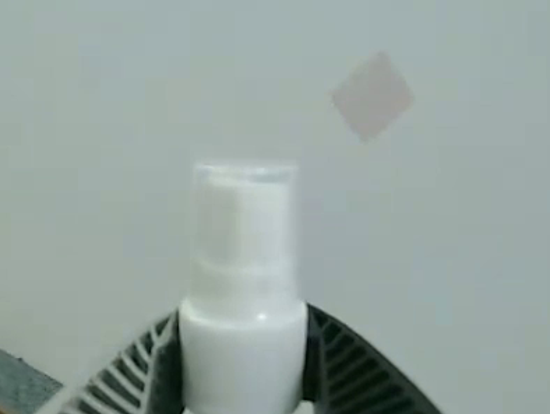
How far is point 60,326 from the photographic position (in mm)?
582

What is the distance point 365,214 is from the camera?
584mm

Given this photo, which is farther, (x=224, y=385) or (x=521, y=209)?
(x=521, y=209)

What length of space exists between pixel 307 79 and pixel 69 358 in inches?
13.46

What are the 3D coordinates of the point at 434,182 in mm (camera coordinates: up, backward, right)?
(22, -583, 148)

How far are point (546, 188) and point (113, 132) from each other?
0.40m

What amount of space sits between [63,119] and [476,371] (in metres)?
0.48

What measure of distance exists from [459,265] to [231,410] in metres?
0.54

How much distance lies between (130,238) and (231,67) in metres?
0.18

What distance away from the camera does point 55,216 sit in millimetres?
545

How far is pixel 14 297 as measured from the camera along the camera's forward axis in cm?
56.3

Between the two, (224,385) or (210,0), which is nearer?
(224,385)

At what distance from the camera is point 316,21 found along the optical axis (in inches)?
20.07

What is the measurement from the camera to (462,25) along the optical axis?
0.53 metres

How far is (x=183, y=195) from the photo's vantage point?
55.5cm

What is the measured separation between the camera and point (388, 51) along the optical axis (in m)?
0.53

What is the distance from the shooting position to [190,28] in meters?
0.50

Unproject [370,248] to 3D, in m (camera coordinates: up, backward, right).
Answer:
(-0.039, -0.597, 0.091)

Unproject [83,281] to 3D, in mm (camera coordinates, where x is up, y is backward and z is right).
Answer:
(-68, -571, -175)

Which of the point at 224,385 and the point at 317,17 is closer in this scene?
the point at 224,385

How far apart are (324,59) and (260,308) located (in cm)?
43.5
